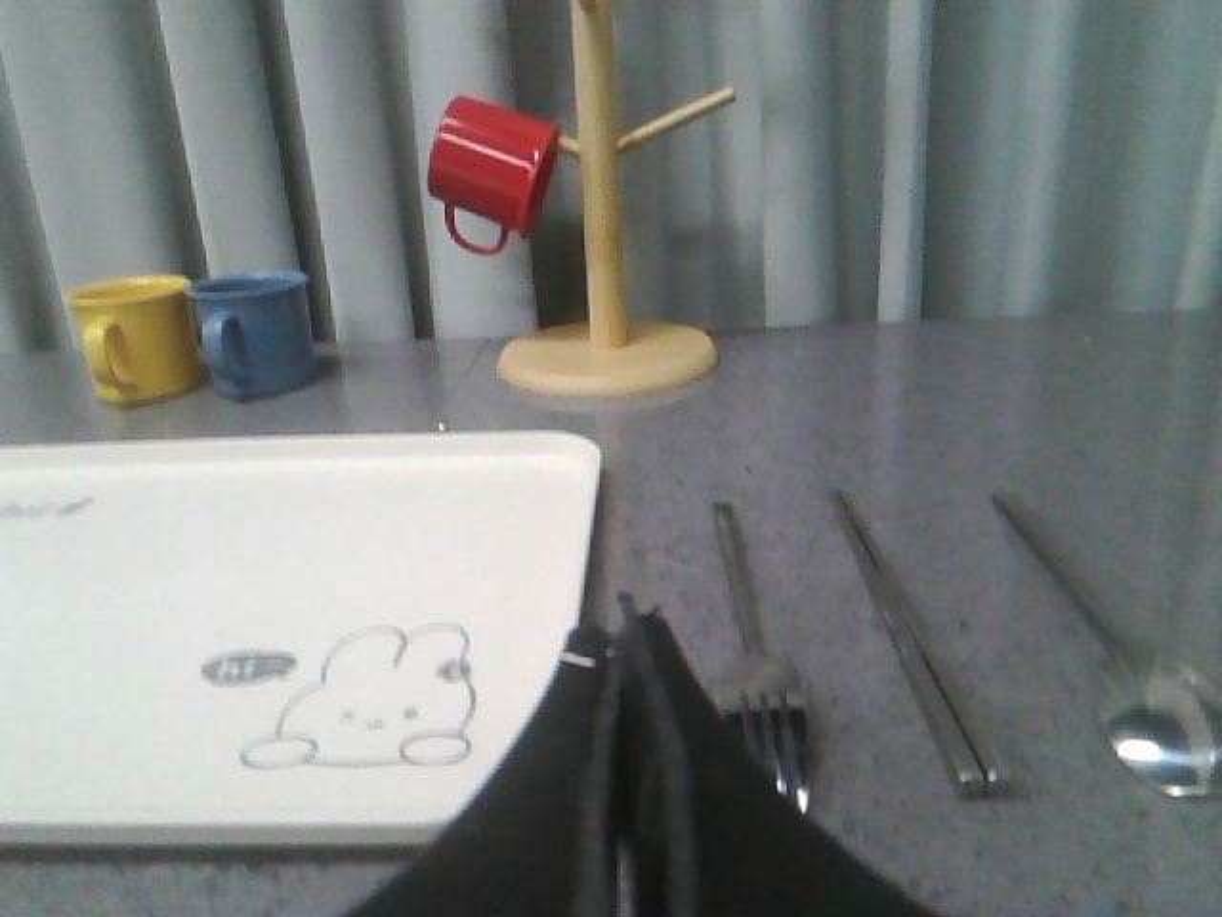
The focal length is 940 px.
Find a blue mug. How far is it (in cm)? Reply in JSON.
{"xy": [252, 316], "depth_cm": 59.0}
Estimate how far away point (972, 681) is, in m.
0.294
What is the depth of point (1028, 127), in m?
0.667
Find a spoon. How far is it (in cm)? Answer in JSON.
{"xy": [1159, 711], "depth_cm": 27.5}
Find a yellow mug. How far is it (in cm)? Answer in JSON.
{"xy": [134, 319], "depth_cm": 59.3}
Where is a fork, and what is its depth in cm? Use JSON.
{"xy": [757, 692], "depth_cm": 28.4}
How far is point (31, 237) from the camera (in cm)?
74.4
